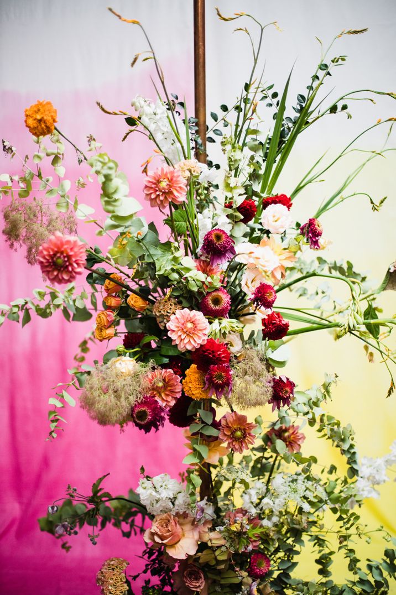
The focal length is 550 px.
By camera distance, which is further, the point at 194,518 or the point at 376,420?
the point at 376,420

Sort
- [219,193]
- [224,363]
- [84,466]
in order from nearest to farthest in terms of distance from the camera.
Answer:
[224,363], [219,193], [84,466]

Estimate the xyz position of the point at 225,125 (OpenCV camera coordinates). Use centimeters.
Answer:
(5, -32, 101)

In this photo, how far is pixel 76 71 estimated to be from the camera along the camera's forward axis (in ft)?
6.24

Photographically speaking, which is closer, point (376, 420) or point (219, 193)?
point (219, 193)

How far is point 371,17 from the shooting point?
75.6 inches

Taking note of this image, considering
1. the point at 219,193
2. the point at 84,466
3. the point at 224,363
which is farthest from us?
the point at 84,466

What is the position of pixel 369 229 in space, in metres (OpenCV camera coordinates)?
(0.60, -0.24, 1.94)

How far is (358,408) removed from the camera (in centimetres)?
189

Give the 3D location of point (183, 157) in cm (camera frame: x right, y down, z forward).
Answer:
(-2, -25, 97)

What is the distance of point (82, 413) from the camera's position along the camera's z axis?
6.01 feet

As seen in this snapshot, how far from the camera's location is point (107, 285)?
950mm

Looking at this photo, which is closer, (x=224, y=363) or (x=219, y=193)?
(x=224, y=363)

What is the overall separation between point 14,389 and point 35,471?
0.29 m

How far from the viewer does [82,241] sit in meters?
0.89

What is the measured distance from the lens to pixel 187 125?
92 centimetres

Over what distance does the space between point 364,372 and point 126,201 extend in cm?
135

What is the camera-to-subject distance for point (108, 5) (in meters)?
1.90

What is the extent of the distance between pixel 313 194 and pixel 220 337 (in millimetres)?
1196

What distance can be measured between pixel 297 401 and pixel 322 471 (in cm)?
20

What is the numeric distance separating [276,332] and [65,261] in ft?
1.15

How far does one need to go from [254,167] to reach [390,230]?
116 cm

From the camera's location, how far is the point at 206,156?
1.05 metres
